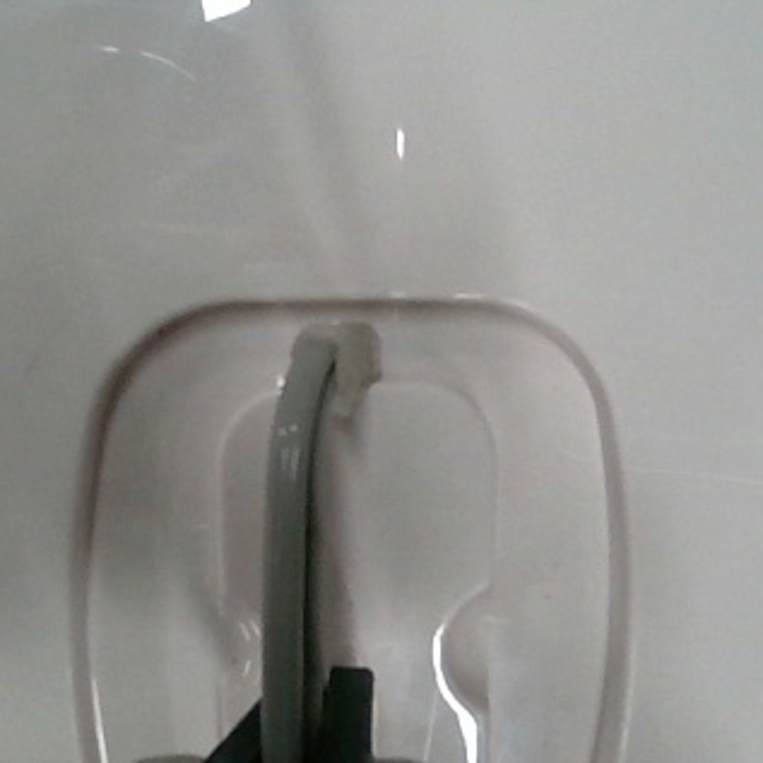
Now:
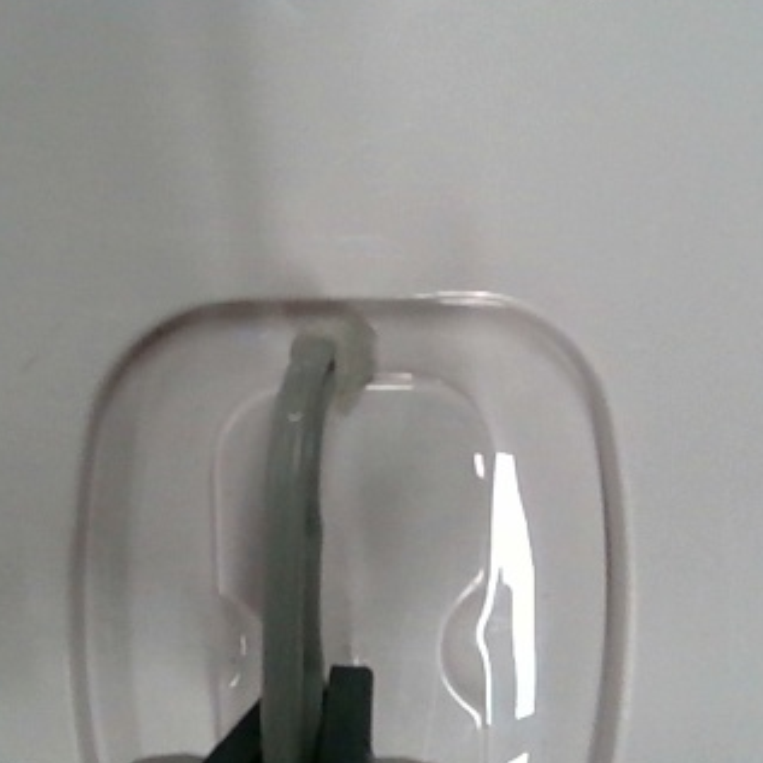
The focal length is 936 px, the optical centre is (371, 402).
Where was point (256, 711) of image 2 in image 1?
on the gripper
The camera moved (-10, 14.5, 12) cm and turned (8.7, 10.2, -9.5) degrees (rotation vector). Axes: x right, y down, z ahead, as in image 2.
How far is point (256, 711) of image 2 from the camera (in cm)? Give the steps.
Same point in image 1: it moves with the camera, so can't triangulate
Depth by eye ≈ 14.5 cm
